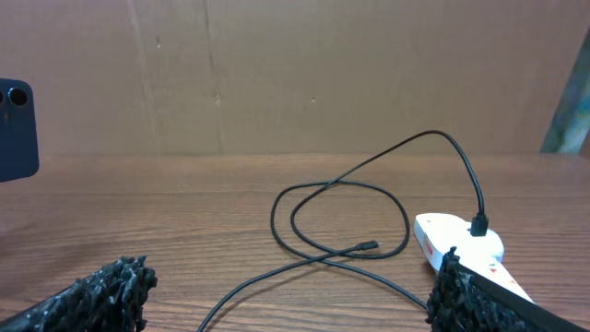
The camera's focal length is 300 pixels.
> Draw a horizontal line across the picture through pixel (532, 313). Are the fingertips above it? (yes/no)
yes
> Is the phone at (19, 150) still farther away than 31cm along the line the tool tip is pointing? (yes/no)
no
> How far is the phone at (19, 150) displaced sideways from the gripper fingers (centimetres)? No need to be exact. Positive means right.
-21
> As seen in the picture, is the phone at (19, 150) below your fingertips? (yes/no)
no
